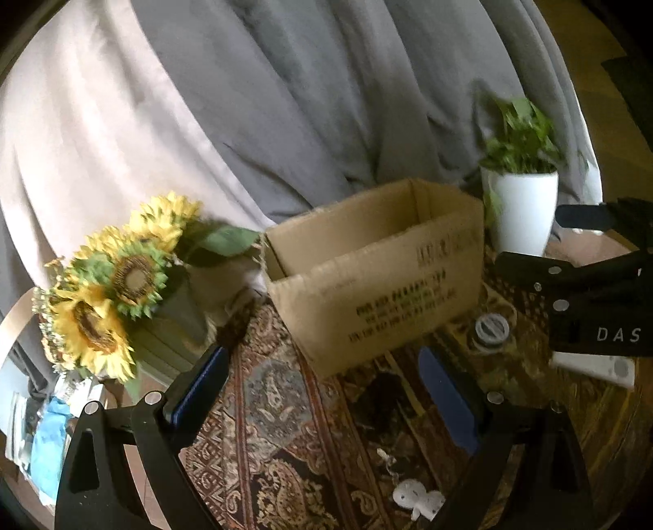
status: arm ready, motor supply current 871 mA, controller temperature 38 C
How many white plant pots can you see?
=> There is one white plant pot.
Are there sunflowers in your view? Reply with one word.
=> Yes
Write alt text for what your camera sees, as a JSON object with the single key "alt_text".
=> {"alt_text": "An empty cardboard box on a patterned cloth, with yellow flowers on the left, a potted plant on the right and black gripper parts in the foreground."}
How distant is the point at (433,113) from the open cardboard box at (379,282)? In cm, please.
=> 36.2 centimetres.
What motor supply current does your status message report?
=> 871 mA
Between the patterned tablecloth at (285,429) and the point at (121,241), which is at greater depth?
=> The patterned tablecloth at (285,429).
